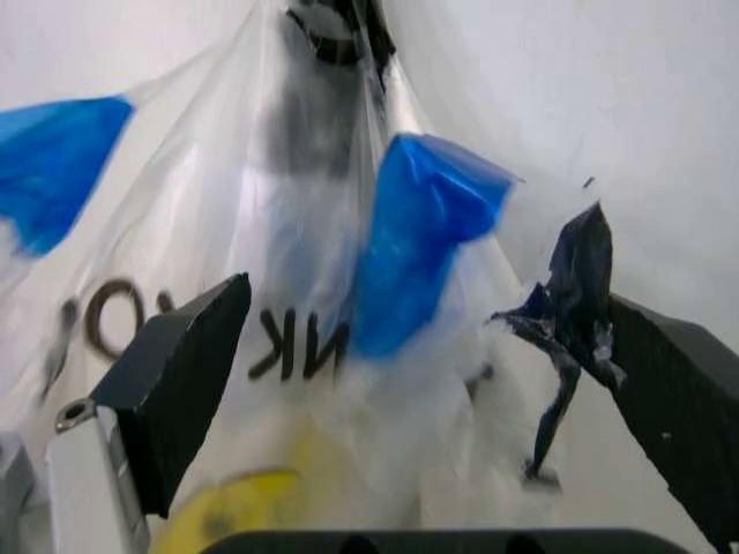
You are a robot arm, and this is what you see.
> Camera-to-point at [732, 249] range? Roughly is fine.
0.22 m.
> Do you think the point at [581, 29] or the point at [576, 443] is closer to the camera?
The point at [581, 29].
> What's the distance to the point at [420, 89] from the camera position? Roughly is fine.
0.23 m.
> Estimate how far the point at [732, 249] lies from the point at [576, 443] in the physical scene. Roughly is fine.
0.14 m.
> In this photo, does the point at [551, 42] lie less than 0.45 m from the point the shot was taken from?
Yes.
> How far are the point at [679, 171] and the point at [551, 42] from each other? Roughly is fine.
0.09 m.
